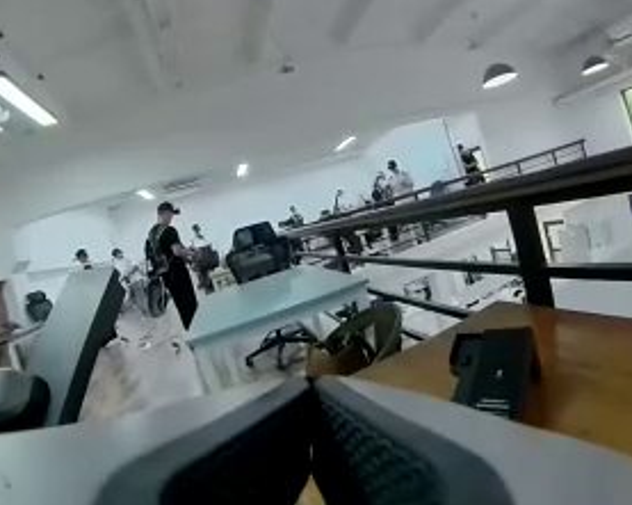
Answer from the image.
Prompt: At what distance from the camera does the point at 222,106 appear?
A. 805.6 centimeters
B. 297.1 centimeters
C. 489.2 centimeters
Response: C

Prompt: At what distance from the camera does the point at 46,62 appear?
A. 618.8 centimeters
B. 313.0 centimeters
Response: B

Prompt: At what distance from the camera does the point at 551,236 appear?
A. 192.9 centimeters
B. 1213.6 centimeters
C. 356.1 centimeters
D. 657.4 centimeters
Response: D

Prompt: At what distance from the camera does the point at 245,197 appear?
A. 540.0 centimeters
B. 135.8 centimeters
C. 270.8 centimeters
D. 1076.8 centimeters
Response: A

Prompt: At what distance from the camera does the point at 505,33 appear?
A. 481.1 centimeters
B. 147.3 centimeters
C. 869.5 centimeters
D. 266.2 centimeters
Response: A

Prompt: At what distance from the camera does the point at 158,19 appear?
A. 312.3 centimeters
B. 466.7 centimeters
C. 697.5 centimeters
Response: A

